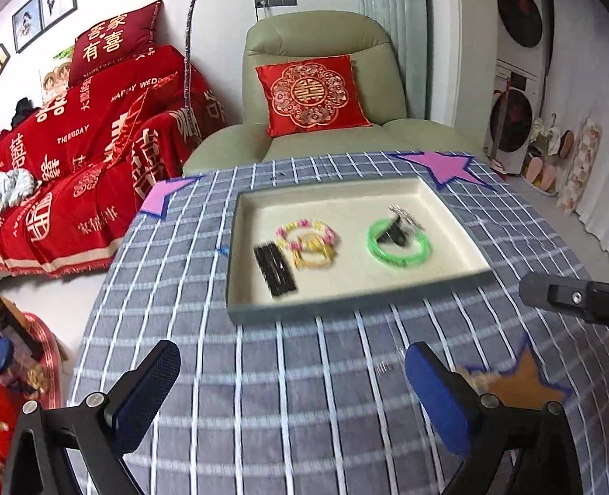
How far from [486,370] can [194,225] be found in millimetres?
425

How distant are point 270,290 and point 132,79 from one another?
1565 mm

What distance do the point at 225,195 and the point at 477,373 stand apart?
446mm

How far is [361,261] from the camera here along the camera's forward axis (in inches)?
12.19

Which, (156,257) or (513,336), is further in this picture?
(156,257)

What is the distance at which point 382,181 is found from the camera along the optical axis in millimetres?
401

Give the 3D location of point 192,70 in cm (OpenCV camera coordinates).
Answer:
(-62.0, -103.4, 121.0)

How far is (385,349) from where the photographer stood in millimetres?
228

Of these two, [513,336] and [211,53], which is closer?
[513,336]

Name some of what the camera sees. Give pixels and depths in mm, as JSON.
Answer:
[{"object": "red cushion", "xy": [310, 93], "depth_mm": 962}, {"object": "black hair clip", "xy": [275, 268], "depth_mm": 299}, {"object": "red-covered sofa", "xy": [70, 176], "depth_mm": 975}]

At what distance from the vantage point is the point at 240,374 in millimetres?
217

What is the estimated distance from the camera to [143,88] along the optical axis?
1.106m

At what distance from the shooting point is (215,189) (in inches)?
18.61

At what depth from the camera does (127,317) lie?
26.4 cm

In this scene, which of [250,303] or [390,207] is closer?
[250,303]

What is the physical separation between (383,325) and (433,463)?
0.141m

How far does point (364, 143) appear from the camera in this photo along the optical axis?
2.743ft

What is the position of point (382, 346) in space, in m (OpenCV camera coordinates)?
(0.073, 0.091, 0.230)
